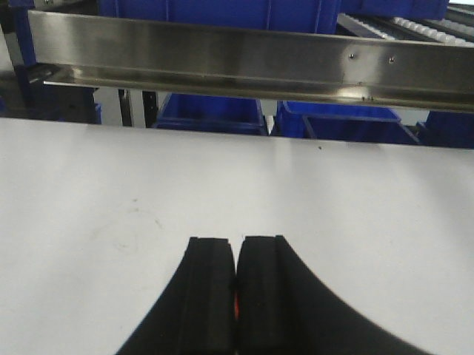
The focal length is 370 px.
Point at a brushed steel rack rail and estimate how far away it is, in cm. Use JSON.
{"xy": [244, 55], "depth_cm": 50.7}
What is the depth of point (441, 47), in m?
0.501
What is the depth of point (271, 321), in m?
0.081
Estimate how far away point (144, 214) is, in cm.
44.6
